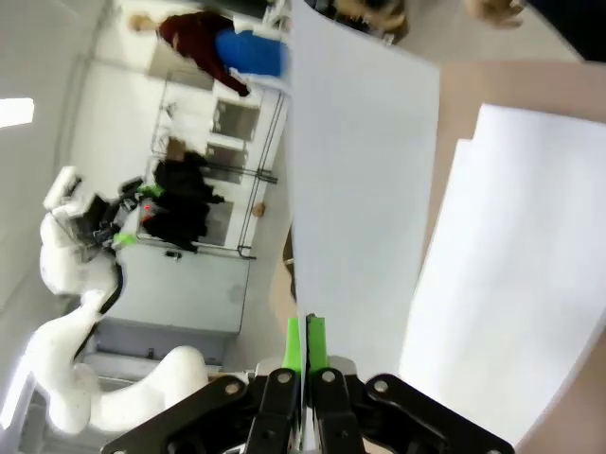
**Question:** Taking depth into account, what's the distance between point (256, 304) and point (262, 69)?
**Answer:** approximately 2.81 m

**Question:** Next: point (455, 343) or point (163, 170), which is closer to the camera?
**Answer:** point (455, 343)

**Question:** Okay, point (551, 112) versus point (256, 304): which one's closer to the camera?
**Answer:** point (551, 112)

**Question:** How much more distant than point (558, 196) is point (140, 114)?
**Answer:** approximately 3.22 m

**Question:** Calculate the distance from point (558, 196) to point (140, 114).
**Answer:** approximately 4.09 m

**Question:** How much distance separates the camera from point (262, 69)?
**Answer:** approximately 1.83 m

